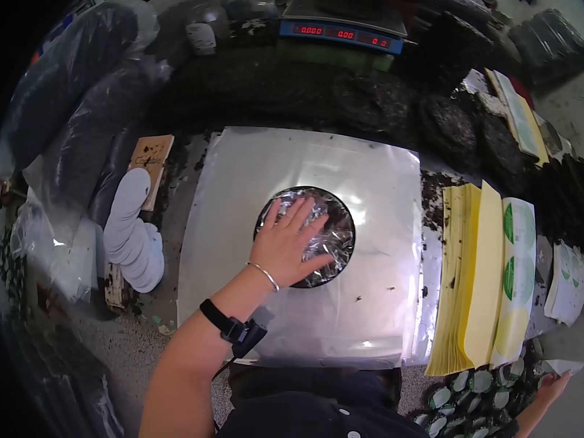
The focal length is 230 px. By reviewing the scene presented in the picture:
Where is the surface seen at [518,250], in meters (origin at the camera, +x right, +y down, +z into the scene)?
(0.623, 0.081, 0.382)

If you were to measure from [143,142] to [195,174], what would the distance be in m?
0.226

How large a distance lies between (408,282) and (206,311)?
1.310ft

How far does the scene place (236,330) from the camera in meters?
0.287

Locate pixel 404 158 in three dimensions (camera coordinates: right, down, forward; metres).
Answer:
(0.270, -0.153, 0.490)

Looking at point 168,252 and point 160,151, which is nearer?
point 168,252

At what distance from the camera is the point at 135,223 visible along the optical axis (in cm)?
45.5

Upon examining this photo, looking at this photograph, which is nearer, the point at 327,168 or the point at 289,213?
the point at 289,213

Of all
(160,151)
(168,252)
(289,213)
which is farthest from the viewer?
(160,151)

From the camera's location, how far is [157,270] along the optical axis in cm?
43.3

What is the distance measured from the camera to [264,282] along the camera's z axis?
32.9cm

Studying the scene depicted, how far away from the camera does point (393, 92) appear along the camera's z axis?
0.461 metres

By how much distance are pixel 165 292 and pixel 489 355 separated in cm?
86.5

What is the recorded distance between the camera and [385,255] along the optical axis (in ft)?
1.448

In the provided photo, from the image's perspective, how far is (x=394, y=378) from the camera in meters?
0.388

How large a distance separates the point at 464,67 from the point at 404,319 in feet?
2.625

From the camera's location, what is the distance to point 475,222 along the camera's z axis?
1.367ft

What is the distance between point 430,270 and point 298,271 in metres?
0.317

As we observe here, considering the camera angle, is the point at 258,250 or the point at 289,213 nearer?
the point at 258,250

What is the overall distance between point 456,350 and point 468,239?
28.1cm

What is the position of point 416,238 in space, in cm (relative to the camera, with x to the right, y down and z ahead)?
(27.9, 4.2, 45.3)

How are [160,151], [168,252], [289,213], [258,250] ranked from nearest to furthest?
[258,250] → [289,213] → [168,252] → [160,151]

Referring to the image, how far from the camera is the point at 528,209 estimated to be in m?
0.399
